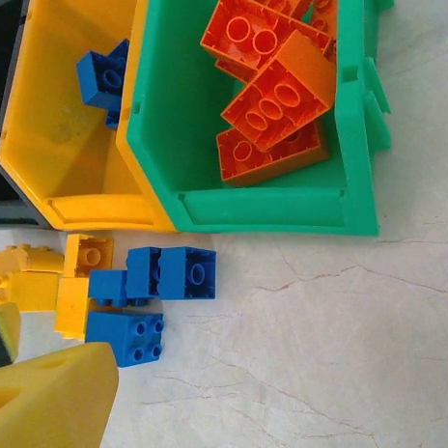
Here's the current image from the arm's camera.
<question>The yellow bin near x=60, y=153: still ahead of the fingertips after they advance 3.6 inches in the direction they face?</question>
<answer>Yes.</answer>
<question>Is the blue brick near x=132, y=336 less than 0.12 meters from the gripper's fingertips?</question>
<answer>No.</answer>
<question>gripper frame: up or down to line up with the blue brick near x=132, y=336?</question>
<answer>You'd move down.</answer>
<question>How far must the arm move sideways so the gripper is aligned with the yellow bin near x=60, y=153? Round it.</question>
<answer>Roughly 16 centimeters left.</answer>
